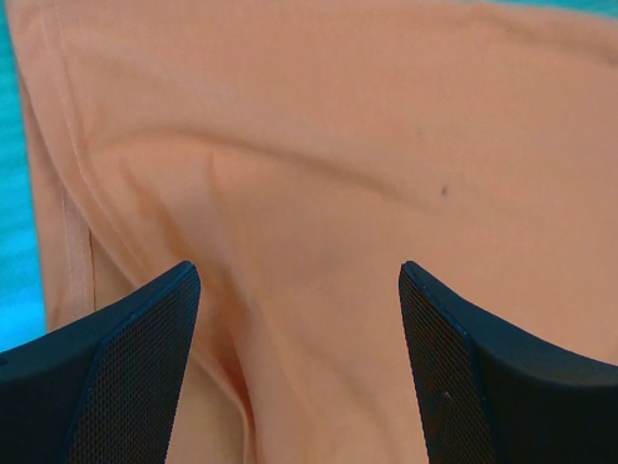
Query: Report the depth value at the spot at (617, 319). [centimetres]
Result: 30.6
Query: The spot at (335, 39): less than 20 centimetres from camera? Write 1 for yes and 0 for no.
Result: 0
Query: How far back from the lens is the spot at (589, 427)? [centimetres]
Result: 5.0
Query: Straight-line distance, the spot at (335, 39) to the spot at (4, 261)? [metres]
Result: 0.189
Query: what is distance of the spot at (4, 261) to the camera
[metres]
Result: 0.204
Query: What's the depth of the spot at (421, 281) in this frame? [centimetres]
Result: 12.4
